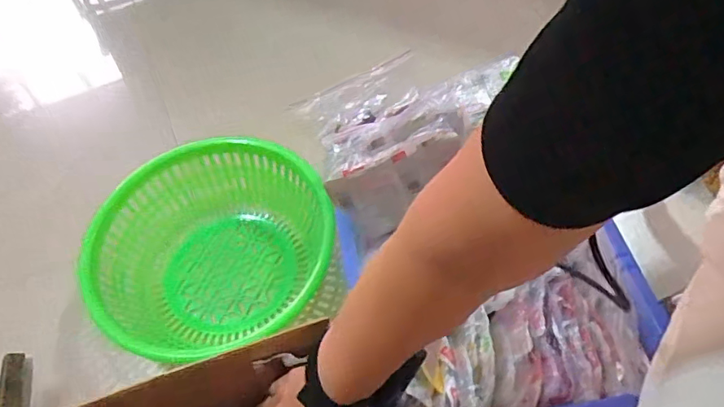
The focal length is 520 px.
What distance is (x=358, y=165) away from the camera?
0.577m

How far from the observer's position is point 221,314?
0.769 m

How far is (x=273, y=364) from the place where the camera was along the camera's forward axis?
50.4cm

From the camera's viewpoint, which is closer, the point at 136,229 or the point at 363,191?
the point at 363,191

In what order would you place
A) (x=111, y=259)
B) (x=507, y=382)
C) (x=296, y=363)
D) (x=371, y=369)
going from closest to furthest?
(x=371, y=369) < (x=296, y=363) < (x=507, y=382) < (x=111, y=259)

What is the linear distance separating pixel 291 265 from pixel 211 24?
2.985 feet

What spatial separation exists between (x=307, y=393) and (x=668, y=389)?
0.243 m

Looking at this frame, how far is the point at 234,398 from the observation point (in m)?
0.547

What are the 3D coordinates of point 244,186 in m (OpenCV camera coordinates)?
(-0.195, -0.028, 0.857)

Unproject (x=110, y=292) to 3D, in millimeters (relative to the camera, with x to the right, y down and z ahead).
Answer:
(-347, 123, 711)

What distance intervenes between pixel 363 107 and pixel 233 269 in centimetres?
34.7

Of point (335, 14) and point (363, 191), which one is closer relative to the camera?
point (363, 191)

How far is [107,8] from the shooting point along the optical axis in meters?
1.751

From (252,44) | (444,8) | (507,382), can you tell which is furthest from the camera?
(444,8)

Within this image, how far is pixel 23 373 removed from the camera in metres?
0.730

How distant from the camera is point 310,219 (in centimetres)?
81.9

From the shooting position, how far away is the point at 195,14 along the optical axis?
1.400 m

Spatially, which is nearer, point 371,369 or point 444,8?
point 371,369

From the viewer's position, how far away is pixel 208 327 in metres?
0.755

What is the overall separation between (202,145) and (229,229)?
5.56 inches

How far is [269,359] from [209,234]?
15.23 inches

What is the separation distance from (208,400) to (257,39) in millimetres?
1174

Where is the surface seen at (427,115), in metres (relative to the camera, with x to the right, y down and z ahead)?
(0.079, -0.106, 0.624)
